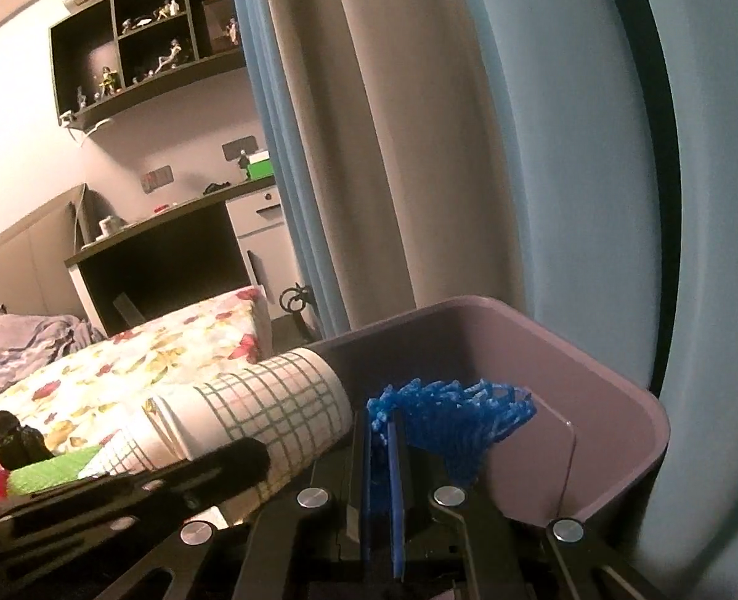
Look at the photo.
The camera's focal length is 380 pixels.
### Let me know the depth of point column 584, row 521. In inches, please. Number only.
4.8

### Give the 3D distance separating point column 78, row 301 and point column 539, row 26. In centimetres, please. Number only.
186.4

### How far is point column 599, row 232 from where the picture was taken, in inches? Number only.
7.4

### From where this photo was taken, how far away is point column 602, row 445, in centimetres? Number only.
21.0

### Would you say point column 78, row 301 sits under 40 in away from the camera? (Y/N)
N.

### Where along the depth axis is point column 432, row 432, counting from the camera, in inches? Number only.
4.7

